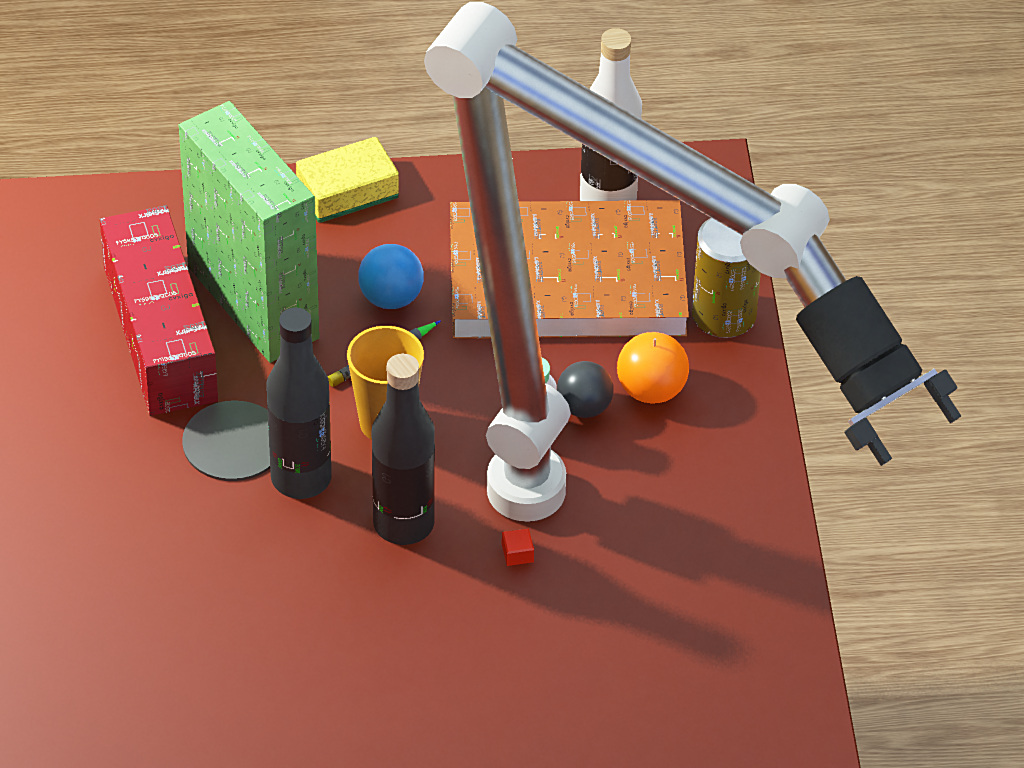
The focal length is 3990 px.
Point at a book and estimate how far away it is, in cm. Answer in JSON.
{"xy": [584, 269], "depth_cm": 407.9}
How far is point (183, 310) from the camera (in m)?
3.973
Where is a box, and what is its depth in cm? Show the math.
Pixel: (247, 225)
Edge pixels: (243, 116), (259, 350)
Span in the image = √((259 - 243)² + (350 - 116)²) = 235 px
True span ≈ 24.3 cm
Distance from the camera = focal length · true span / span in the image = 3990 · 24.3 / 235 = 412.6 cm
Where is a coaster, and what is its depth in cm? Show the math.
Pixel: (228, 441)
Edge pixels: (182, 441), (268, 441)
Span in the image = 268 - 182 = 86 px
True span ≈ 8.5 cm
Distance from the camera = focal length · true span / span in the image = 3990 · 8.5 / 86 = 394.4 cm
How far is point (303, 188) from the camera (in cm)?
389.8
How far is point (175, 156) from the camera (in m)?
5.473
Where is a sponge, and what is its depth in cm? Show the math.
Pixel: (349, 178)
Edge pixels: (339, 148), (359, 209)
Span in the image = √((359 - 339)² + (209 - 148)²) = 64 px
True span ≈ 6.8 cm
Distance from the camera = focal length · true span / span in the image = 3990 · 6.8 / 64 = 423.9 cm
